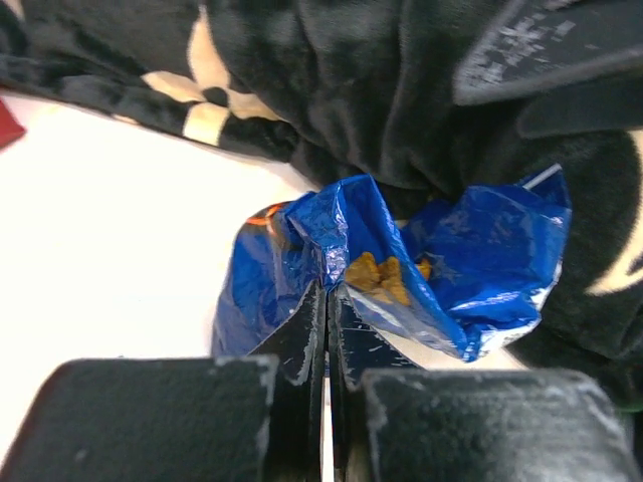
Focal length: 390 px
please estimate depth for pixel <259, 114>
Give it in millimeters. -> 335mm.
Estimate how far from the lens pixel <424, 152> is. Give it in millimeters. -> 262mm.
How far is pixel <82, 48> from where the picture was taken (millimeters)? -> 340mm.
